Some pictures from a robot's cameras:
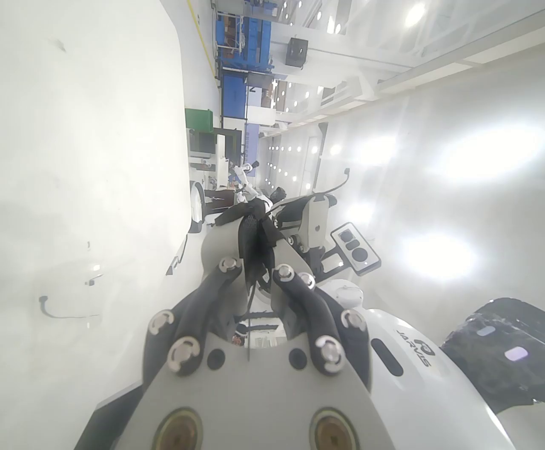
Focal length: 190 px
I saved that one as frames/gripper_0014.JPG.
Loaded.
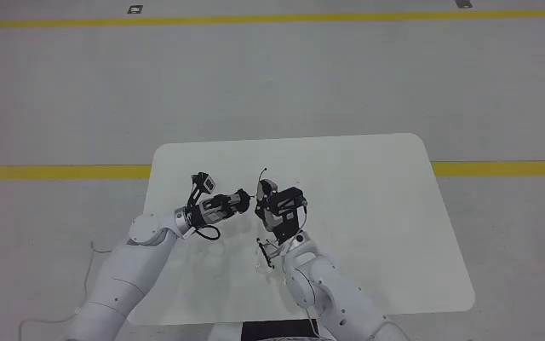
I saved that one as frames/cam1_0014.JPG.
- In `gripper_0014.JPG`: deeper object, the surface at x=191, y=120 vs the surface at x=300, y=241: the surface at x=191, y=120
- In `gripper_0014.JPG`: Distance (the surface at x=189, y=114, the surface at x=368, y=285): 16.6 feet
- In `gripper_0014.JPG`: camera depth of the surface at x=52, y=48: 0.6 feet
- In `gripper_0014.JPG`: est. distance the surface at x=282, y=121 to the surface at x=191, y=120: 15.9 feet
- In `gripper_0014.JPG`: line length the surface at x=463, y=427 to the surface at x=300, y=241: 1.3 feet
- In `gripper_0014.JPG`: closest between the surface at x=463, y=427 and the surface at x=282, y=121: the surface at x=463, y=427
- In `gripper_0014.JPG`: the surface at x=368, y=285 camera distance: 15.3 feet
